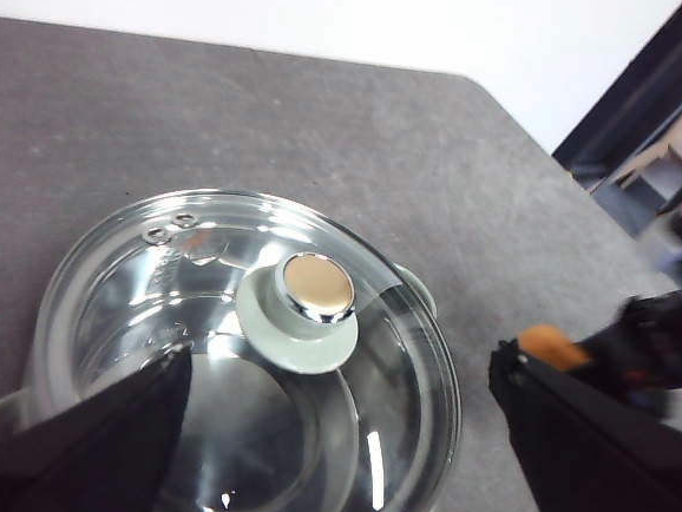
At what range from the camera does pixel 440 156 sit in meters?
0.84

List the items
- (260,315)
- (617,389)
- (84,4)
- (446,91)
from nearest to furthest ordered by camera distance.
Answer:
(260,315) < (617,389) < (84,4) < (446,91)

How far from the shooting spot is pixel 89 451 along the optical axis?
0.09 metres

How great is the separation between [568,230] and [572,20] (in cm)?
52.5

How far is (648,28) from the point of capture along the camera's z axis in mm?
1257

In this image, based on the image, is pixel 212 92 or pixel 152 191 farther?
pixel 212 92

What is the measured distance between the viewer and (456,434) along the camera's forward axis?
31.6 centimetres

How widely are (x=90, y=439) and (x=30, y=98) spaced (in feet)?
1.84

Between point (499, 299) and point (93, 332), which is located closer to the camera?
point (93, 332)

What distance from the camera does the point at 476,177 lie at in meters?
0.84

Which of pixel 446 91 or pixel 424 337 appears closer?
pixel 424 337

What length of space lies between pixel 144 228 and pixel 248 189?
27.3 centimetres

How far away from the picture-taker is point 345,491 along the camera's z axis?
334mm

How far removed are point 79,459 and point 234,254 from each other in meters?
0.28

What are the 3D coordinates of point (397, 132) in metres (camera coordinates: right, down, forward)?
(0.086, -0.190, 0.824)

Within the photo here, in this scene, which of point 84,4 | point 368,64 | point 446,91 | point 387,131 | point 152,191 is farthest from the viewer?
point 446,91

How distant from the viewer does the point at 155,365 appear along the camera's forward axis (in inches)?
4.63

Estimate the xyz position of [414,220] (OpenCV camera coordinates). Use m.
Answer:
(0.096, -0.047, 0.694)

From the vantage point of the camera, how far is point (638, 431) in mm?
87

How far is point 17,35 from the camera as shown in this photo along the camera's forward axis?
23.41 inches

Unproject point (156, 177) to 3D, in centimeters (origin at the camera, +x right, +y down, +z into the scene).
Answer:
(-18.7, -7.9, 54.3)

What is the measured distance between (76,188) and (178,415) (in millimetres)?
434

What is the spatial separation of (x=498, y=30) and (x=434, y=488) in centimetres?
96.2
